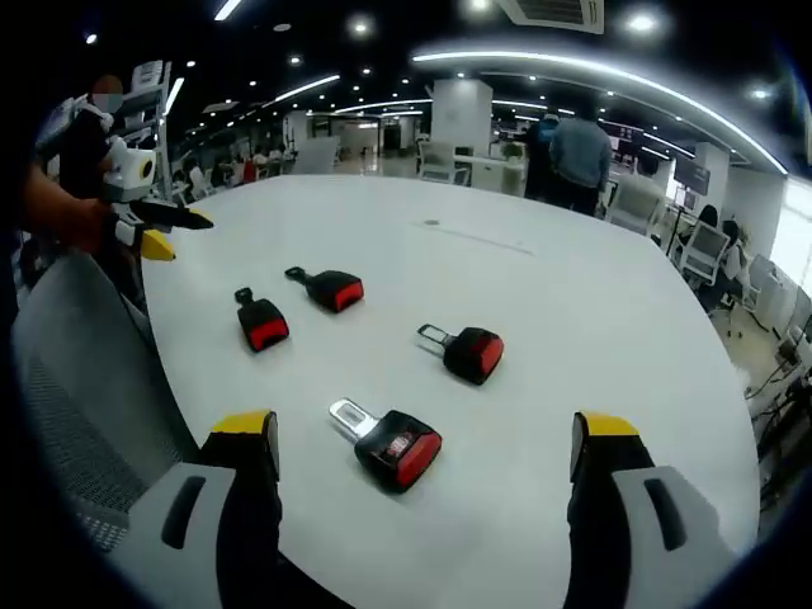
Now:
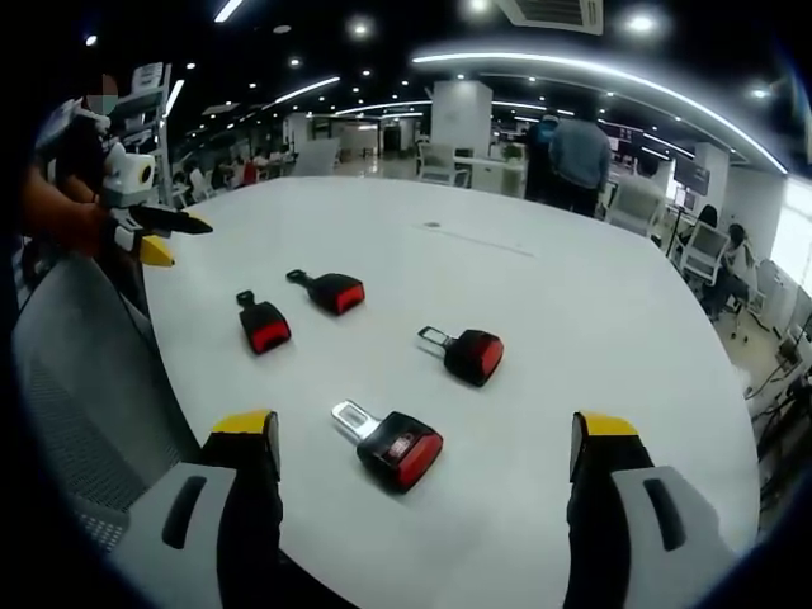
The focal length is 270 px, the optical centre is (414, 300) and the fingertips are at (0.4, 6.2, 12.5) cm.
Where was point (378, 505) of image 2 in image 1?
[376, 505]
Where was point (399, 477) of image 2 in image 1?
[397, 477]
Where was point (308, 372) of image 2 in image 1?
[307, 370]
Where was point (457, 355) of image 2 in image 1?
[456, 353]
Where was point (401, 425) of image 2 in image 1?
[400, 424]
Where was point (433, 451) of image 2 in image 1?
[432, 450]
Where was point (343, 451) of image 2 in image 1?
[341, 449]
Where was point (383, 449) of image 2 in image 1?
[381, 448]
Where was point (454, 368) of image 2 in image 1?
[453, 366]
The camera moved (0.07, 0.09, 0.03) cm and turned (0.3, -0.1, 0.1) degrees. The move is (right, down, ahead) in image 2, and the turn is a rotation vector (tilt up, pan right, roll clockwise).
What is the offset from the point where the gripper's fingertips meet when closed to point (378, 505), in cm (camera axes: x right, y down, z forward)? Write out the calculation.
Same point in image 1: (376, 505)
Lens distortion: too large to triangulate
Depth: about 14.5 cm
Right of the camera: about -2.5 cm
Down from the camera: about 14.2 cm
From the fingertips = (right, down, depth) - fingertips = (-2.5, 14.2, 14.5) - (0.4, 6.2, 12.5) = (-2.9, 8.0, 2.0) cm
Between the fingers? no
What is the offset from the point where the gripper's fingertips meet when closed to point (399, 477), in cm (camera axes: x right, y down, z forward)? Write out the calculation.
Same point in image 1: (397, 477)
Lens distortion: too large to triangulate
Depth: about 14.8 cm
Right of the camera: about -1.0 cm
Down from the camera: about 11.6 cm
From the fingertips = (right, down, depth) - fingertips = (-1.0, 11.6, 14.8) - (0.4, 6.2, 12.5) = (-1.4, 5.4, 2.3) cm
Between the fingers? no
